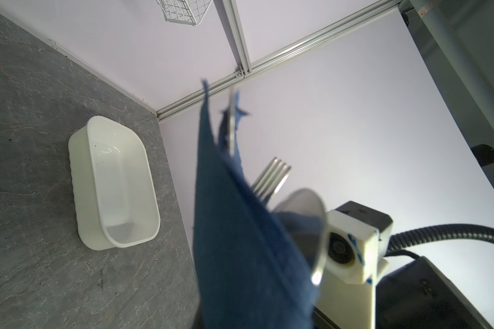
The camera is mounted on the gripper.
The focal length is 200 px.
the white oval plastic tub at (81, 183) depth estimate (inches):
14.0
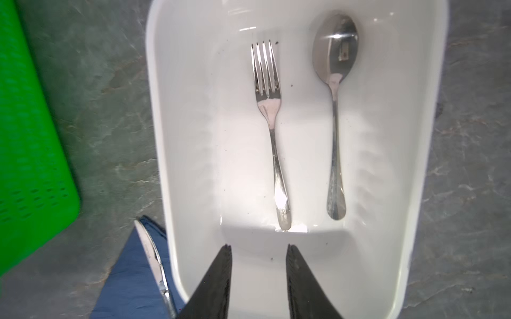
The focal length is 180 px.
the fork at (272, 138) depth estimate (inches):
6.8
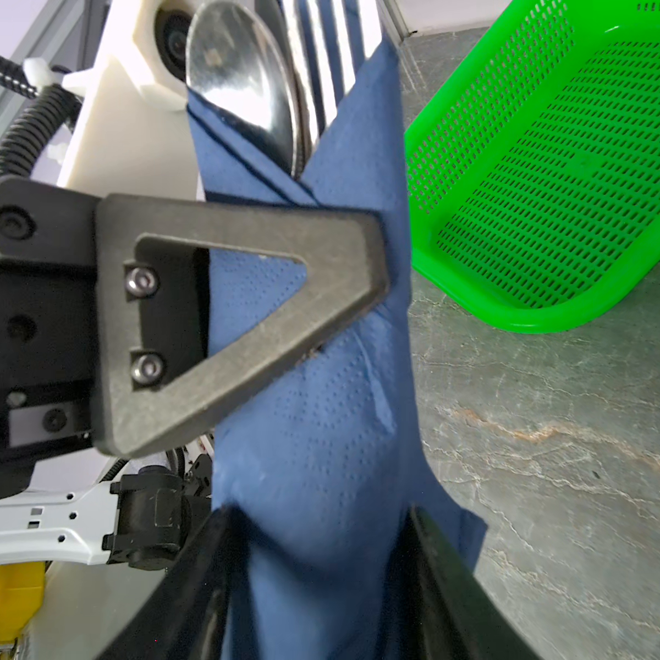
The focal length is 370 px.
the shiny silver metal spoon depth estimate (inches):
3.3
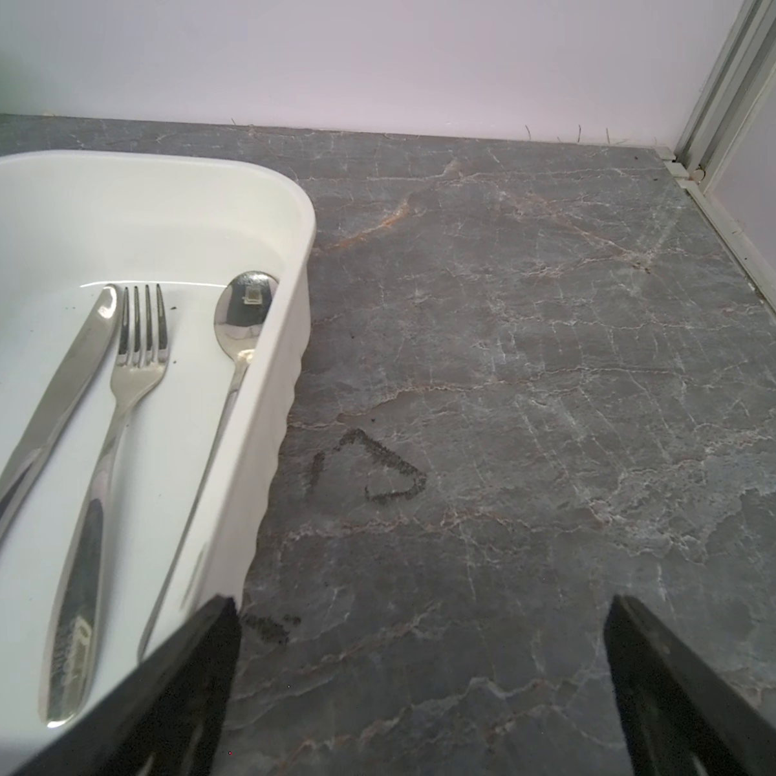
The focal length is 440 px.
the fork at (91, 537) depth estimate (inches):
6.3
